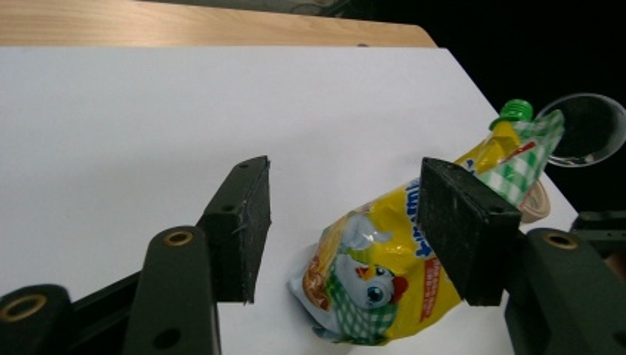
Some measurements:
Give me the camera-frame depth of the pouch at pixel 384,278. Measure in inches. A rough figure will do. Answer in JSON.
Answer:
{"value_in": 8}
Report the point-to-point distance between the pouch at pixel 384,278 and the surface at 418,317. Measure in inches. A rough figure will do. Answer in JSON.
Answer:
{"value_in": 1}
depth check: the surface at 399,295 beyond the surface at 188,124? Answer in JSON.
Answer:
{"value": false}
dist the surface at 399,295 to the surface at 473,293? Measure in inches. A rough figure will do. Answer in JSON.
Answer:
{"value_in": 4}
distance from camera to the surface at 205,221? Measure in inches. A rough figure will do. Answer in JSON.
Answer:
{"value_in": 3}
